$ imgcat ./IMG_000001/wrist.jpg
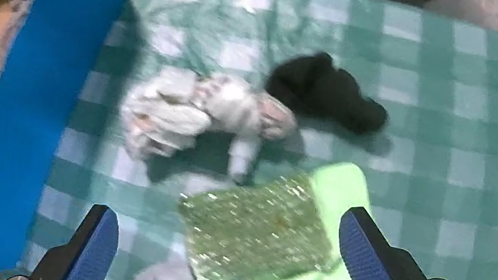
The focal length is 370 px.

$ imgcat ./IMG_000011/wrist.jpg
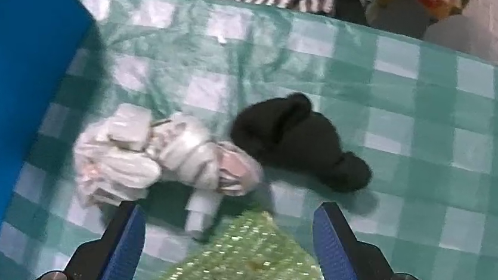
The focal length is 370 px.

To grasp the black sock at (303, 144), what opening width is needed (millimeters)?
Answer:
44 millimetres
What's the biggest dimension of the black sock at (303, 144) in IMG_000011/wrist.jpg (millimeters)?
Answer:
89 millimetres
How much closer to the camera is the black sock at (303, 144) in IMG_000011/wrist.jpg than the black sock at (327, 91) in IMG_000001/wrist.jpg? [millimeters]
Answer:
39 millimetres
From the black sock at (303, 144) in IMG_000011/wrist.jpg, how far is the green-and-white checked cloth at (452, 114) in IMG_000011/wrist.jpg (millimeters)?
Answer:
127 millimetres
